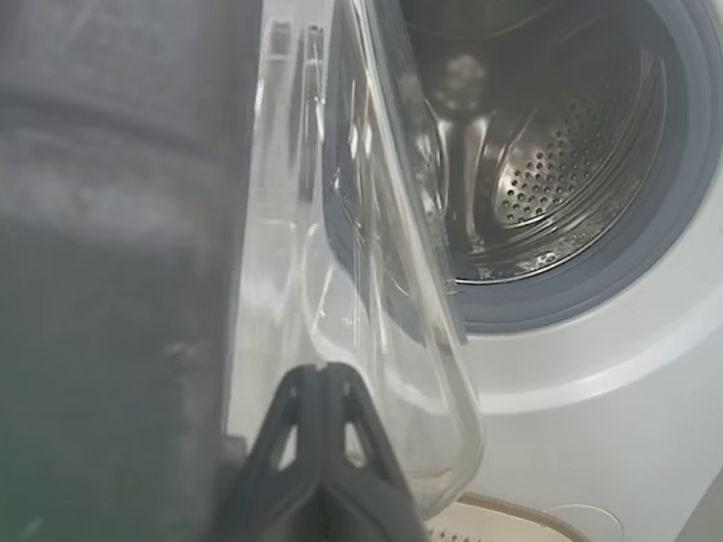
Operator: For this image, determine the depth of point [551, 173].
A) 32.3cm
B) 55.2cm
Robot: B
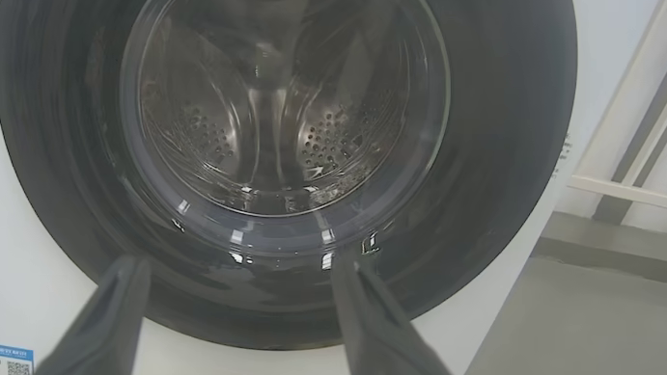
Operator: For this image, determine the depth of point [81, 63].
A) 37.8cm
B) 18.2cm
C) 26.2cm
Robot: A
